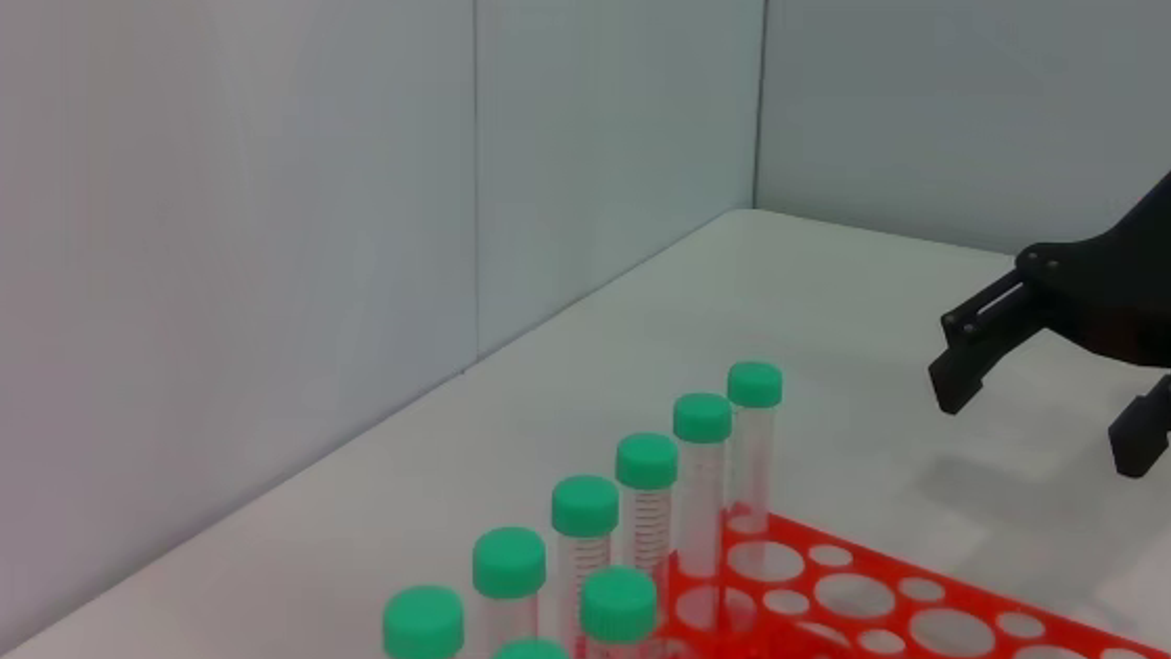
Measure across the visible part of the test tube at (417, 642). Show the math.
True size ~ 2.0 cm
Edge pixels: (383, 642), (463, 642)
Apparent size = 463 - 383 = 80 px
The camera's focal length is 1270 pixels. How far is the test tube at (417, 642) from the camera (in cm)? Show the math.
Depth = focal length * true size / apparent size = 1270 * 2.0 / 80 = 31.8 cm
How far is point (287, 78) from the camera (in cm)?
55.8
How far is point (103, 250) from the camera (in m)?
0.49
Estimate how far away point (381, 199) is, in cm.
62.9
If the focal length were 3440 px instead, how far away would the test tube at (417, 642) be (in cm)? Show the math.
Depth = focal length * true size / apparent size = 3440 * 2.0 / 80 = 86.0 cm
